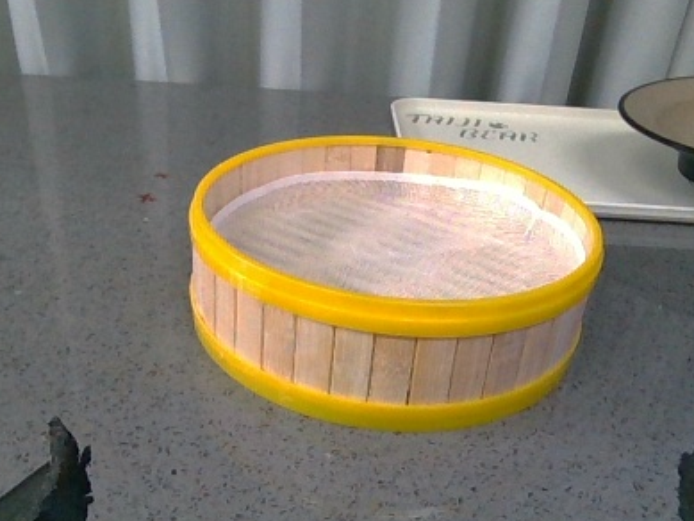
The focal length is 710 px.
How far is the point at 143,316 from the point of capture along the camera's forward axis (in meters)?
0.389

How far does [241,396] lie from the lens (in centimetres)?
33.3

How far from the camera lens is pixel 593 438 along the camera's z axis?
327 millimetres

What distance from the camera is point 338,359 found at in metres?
0.306

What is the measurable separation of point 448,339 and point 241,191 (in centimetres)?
18.8

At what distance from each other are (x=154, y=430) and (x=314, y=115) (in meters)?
0.510

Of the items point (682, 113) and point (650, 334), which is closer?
point (650, 334)

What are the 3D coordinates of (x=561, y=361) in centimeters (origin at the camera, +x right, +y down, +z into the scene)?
(10.5, 5.0, 35.1)

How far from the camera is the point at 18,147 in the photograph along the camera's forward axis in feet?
2.044

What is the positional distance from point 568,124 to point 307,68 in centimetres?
29.2

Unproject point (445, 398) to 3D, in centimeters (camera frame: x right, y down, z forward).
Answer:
(4.3, 6.2, 31.5)

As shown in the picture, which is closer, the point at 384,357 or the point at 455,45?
the point at 384,357

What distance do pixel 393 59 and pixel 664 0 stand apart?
0.933ft

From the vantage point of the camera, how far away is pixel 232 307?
32.7 centimetres

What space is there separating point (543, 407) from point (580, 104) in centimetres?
60.9

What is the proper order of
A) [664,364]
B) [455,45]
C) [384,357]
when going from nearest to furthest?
[384,357]
[664,364]
[455,45]

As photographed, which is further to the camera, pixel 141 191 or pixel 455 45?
pixel 455 45

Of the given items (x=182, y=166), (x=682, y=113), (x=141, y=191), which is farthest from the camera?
(x=682, y=113)

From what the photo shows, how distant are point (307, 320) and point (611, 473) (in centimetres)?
14.8

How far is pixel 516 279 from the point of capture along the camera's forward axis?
15.50 inches

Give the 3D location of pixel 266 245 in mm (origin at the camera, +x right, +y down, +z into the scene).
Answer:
(-46, -8, 412)

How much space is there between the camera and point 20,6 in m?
0.785

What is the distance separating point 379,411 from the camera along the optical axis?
314mm
